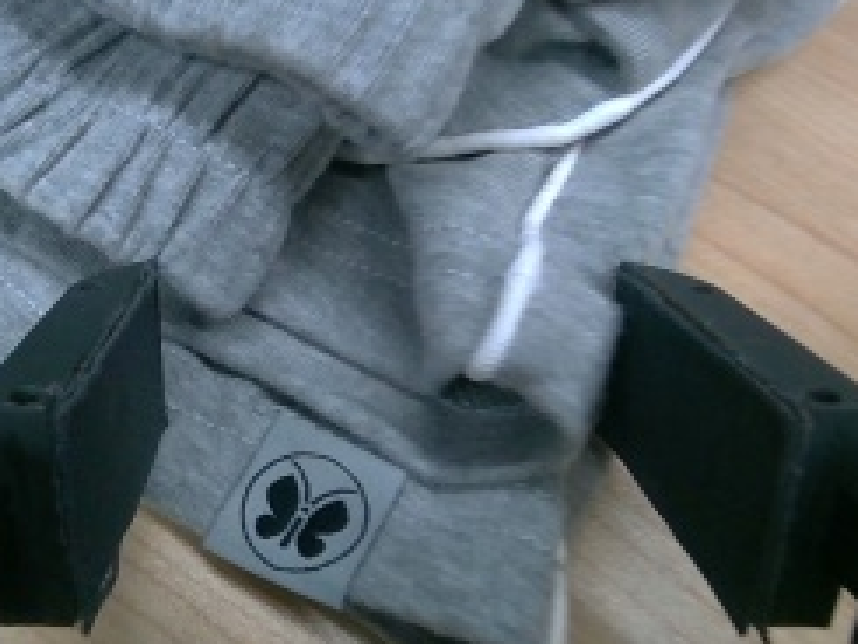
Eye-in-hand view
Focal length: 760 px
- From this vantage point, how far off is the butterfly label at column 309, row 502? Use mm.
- 101 millimetres
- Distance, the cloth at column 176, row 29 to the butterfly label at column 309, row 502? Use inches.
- 2.5 inches
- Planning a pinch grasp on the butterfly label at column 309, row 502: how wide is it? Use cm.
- 1.8 centimetres
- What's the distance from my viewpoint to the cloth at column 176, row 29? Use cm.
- 9.7 centimetres
